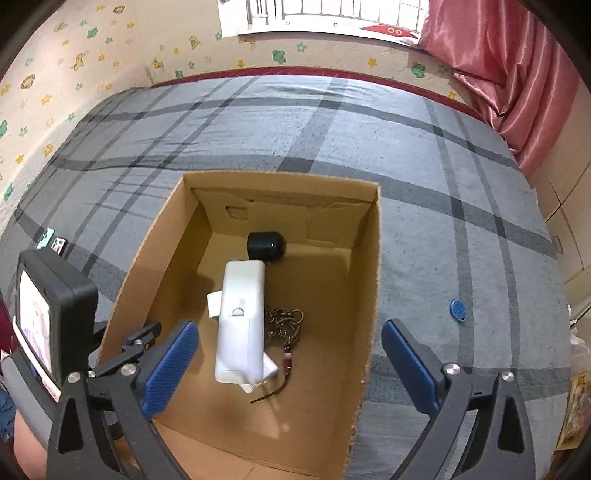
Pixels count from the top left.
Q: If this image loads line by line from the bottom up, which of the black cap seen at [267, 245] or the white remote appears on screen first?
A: The white remote.
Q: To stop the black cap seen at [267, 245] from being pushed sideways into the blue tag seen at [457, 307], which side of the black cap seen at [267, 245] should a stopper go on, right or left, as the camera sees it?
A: Right.
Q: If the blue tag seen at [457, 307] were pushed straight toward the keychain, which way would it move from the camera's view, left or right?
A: Left.
